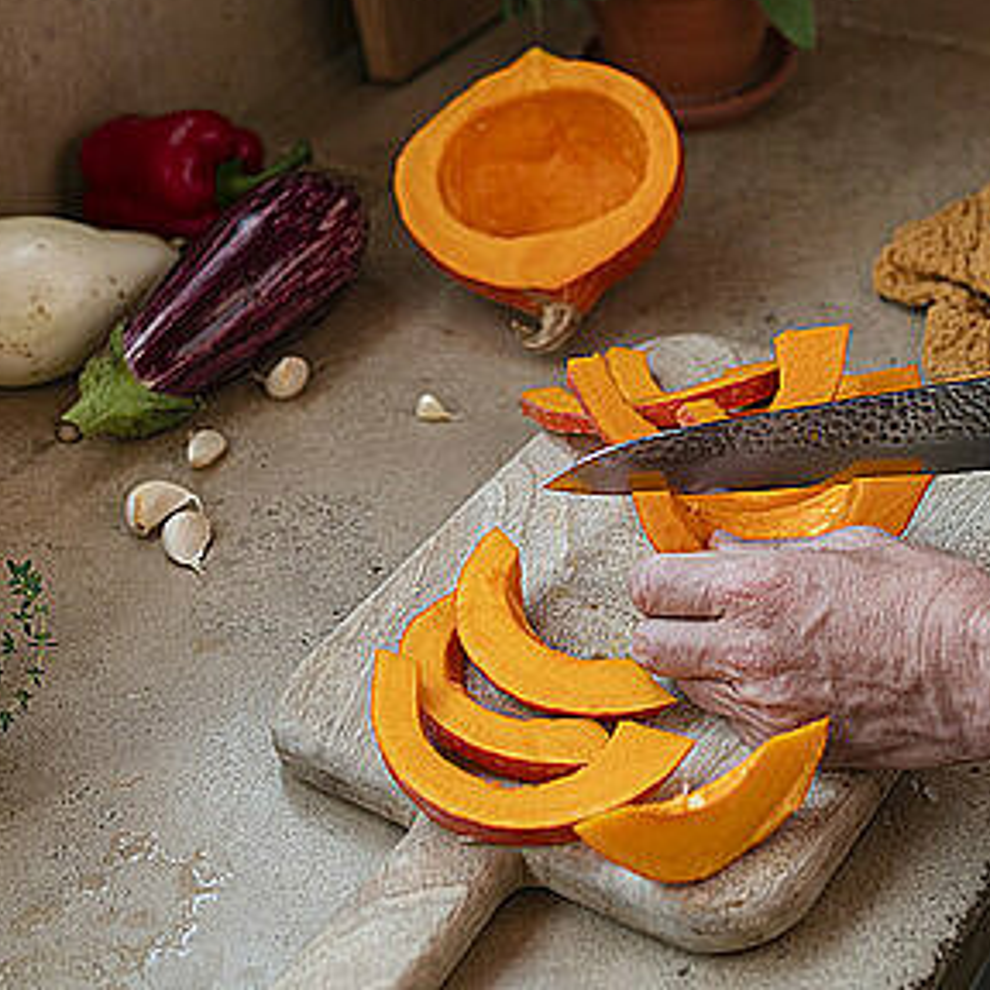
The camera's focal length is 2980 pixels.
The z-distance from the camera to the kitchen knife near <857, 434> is 1.46 m.
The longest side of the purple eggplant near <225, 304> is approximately 0.21 m.
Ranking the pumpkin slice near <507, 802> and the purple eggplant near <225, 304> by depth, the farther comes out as the purple eggplant.
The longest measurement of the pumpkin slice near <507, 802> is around 0.13 m.
